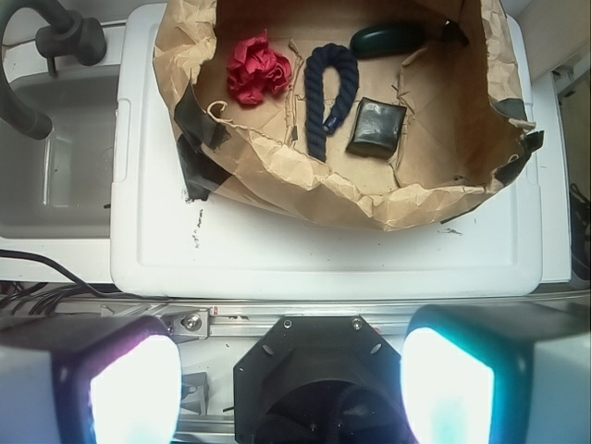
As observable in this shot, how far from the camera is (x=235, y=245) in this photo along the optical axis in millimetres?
284

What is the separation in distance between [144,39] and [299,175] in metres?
0.244

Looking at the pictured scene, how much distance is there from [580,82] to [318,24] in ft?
0.972

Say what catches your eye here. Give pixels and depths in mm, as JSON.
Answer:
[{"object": "bench", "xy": [324, 249], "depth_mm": 284}]

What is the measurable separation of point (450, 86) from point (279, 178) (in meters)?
0.222

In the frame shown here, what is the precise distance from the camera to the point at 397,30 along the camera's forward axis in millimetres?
272

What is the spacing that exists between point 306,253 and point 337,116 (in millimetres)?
132

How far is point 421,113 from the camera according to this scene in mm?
287

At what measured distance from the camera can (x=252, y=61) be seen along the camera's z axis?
25.8cm

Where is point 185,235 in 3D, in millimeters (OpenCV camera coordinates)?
(-89, 8, 284)

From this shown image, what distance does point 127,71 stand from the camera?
0.951 feet

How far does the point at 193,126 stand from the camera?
18.0cm

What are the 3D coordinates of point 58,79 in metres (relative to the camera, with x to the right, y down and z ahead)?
(-0.234, -0.155, 0.298)

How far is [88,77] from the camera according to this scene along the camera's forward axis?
29.8 cm

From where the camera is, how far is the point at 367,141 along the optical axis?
10.68 inches
